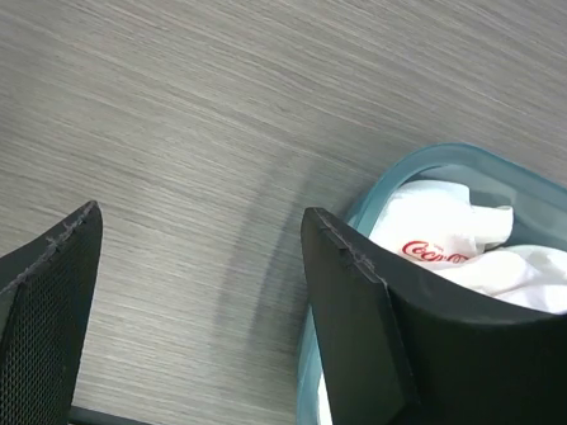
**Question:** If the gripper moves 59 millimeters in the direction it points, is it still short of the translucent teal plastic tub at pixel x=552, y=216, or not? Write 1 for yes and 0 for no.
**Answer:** 1

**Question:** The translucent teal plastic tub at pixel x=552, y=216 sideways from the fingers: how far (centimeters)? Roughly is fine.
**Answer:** Right: 28 centimeters

